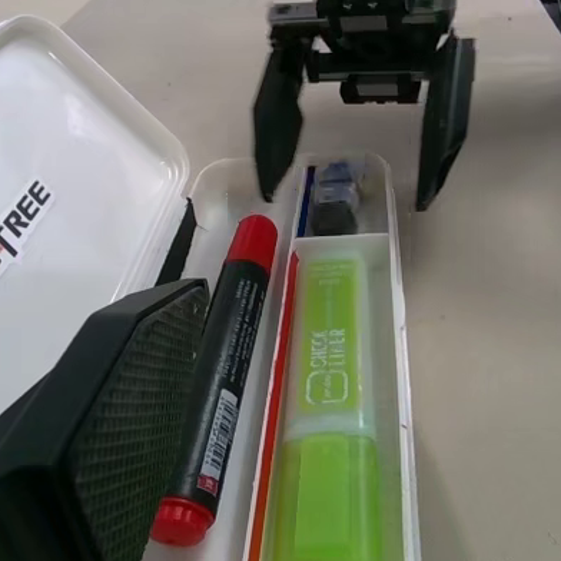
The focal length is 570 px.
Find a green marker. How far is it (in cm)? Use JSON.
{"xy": [328, 510], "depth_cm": 14.1}
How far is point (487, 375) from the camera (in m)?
0.18
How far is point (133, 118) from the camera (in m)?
0.24
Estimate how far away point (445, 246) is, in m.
0.22
